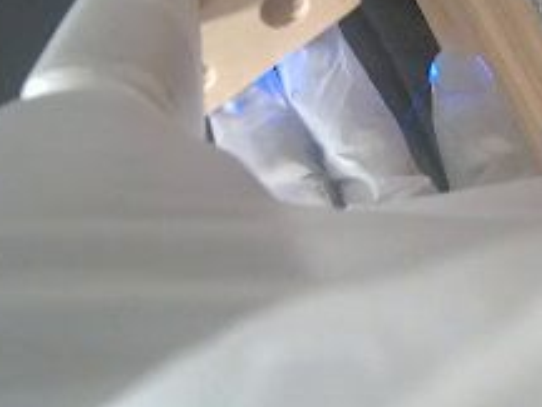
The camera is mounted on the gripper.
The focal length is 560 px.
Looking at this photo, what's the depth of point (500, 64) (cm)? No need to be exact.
It's roughly 35 cm from the lens.
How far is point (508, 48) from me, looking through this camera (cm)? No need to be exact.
32 cm, roughly.
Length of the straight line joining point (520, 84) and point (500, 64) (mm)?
Straight line: 33 mm.
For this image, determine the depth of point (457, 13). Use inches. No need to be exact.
Depth: 16 in.
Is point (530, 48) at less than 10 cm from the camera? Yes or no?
No
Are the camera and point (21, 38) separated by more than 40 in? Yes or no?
No
